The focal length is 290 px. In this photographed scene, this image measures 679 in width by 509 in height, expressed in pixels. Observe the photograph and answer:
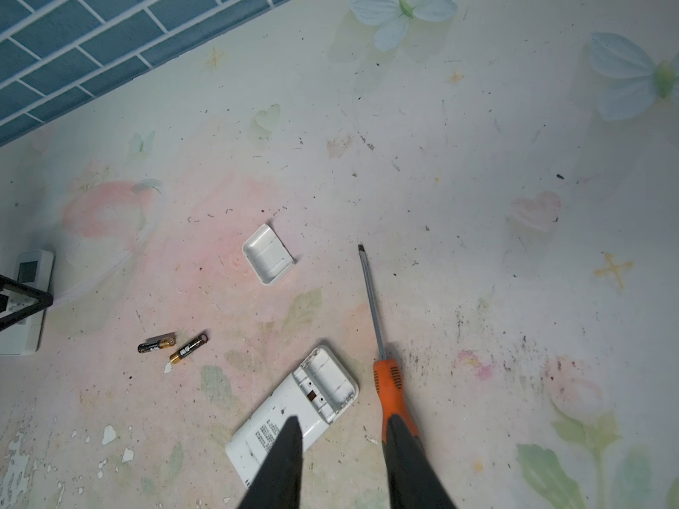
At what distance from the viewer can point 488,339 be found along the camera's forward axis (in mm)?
231

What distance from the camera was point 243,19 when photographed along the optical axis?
42.9 cm

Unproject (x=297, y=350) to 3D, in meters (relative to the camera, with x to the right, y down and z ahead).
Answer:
(-0.040, 0.088, 0.274)

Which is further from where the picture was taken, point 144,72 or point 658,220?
point 144,72

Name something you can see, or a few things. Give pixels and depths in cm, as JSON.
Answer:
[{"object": "small white battery cover", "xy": [268, 253], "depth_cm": 30.5}, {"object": "orange-handled screwdriver", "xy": [388, 387], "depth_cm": 22.3}]

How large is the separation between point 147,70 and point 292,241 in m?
0.407

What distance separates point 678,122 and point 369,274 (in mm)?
268

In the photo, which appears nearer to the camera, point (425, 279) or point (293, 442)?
point (293, 442)

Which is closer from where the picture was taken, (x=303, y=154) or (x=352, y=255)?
(x=352, y=255)

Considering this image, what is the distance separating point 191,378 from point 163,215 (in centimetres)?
19.3

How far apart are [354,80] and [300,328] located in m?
0.261

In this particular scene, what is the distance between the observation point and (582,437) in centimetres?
20.0

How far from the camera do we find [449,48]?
0.994 feet

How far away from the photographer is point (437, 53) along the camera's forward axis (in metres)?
0.306

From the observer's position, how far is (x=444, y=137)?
28.2 centimetres

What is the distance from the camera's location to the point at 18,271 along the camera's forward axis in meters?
0.397

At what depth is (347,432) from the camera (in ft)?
0.802

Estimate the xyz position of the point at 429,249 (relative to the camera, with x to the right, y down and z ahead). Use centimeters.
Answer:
(8.2, -0.3, 26.1)
